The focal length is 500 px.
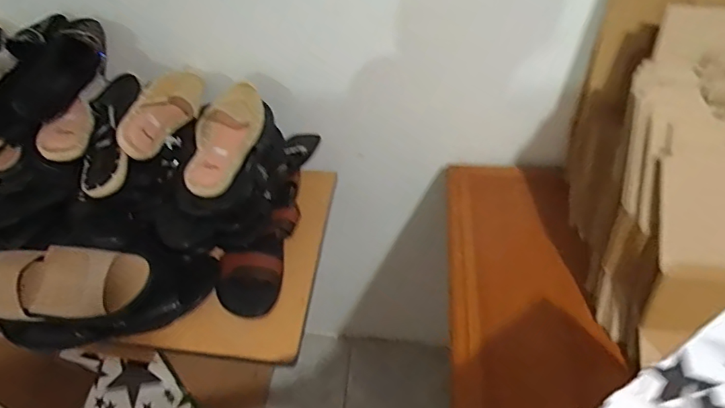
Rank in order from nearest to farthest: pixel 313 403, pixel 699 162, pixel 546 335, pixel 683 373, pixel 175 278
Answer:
pixel 683 373
pixel 699 162
pixel 546 335
pixel 175 278
pixel 313 403

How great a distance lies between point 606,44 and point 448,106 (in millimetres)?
282

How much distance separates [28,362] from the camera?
3.769 feet

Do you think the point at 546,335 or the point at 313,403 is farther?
the point at 313,403

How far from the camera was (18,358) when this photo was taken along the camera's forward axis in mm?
1131

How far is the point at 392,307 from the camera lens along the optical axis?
59.29 inches

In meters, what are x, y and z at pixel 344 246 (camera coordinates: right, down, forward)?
(-0.040, 0.092, 1.080)

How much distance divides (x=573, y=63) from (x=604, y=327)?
1.331 feet

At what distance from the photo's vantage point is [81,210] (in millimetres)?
794

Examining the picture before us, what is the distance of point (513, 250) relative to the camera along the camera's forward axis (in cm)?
84.3

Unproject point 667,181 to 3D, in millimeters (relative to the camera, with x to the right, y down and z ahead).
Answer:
(353, -27, 609)

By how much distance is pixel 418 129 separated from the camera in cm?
98.6

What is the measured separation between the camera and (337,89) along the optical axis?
3.043 feet

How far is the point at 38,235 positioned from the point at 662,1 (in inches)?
40.29

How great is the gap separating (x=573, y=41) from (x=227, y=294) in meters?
0.670

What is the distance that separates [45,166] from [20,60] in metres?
0.172

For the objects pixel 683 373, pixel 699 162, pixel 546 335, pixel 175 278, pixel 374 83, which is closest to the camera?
pixel 683 373

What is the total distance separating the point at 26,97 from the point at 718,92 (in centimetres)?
95.9

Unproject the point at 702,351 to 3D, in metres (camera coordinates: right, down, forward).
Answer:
(0.259, 0.113, 0.405)

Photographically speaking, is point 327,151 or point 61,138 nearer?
point 61,138

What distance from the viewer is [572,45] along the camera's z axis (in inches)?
31.72

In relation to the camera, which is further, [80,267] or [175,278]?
[175,278]

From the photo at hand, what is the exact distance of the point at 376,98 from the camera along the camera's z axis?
0.947m
